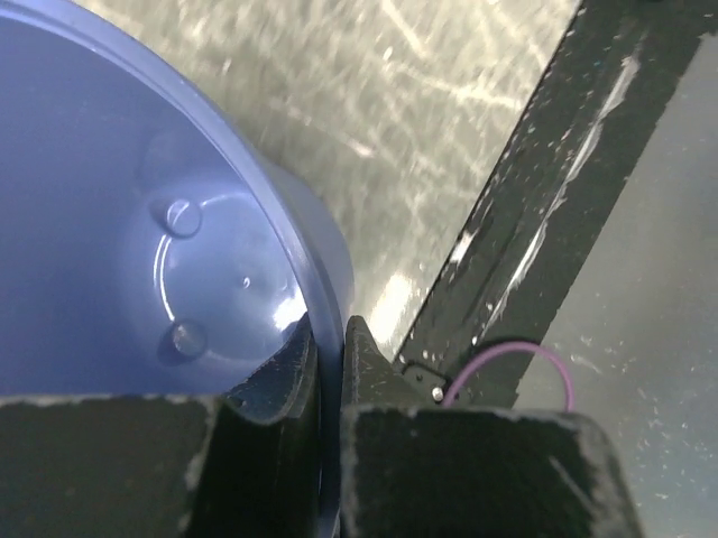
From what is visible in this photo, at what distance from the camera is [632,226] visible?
41.8 cm

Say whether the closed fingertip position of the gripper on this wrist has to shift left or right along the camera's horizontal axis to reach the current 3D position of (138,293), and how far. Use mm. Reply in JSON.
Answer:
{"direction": "left", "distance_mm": 106}

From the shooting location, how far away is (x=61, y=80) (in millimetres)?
140

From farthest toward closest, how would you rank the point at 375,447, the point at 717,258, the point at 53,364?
the point at 717,258, the point at 53,364, the point at 375,447

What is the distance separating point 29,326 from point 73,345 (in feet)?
0.064

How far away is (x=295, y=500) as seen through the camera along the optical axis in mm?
63

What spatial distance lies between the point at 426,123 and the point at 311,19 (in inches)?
5.34

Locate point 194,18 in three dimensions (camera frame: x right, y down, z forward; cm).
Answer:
(-14.1, -21.9, 37.5)

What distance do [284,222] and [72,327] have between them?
0.151 meters

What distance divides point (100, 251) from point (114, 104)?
80mm

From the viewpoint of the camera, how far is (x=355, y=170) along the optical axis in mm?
399

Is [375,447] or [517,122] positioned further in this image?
[517,122]

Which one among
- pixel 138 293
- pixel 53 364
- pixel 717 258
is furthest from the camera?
pixel 717 258

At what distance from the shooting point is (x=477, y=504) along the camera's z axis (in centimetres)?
2.9

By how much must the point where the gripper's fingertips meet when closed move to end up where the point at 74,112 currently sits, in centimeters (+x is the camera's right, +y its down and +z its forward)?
(-9.7, -7.5, 0.8)

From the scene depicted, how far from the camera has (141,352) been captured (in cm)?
22.0

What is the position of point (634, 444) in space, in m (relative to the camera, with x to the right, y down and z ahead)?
(0.285, 0.178, 0.447)

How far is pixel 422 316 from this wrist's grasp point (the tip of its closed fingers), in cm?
28.0

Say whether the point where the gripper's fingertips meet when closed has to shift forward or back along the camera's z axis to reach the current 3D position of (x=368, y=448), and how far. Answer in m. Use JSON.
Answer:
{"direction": "back", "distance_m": 0.118}

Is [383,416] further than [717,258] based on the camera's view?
No

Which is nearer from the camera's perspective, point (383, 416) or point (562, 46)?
point (383, 416)

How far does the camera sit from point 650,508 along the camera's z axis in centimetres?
45.7

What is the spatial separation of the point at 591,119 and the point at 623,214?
95 millimetres

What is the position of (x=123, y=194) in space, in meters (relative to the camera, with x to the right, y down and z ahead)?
(-0.108, -0.036, 0.202)

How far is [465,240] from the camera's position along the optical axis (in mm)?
413

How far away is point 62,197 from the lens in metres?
0.184

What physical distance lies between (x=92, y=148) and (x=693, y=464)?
59.2 cm
